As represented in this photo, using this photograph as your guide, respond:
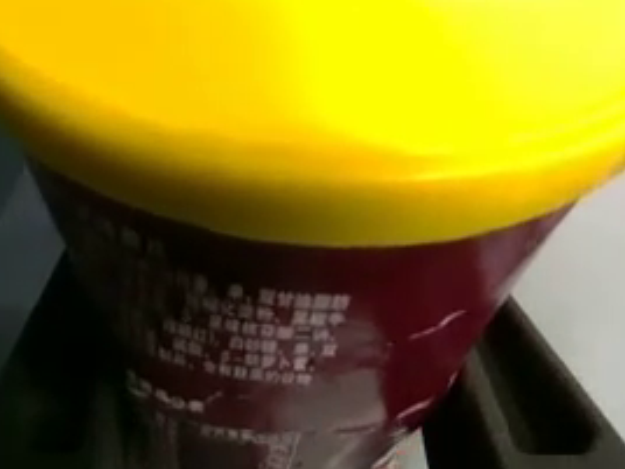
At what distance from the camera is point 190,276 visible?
0.059 metres

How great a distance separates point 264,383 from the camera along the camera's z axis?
0.070 m

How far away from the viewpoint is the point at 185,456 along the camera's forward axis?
0.086 meters

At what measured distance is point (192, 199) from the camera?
0.164ft

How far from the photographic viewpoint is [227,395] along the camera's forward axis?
0.238 feet

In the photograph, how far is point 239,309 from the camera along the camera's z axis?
6.1 cm

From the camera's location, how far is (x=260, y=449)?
3.20 inches

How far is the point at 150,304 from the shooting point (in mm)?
64

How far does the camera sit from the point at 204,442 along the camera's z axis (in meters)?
0.082
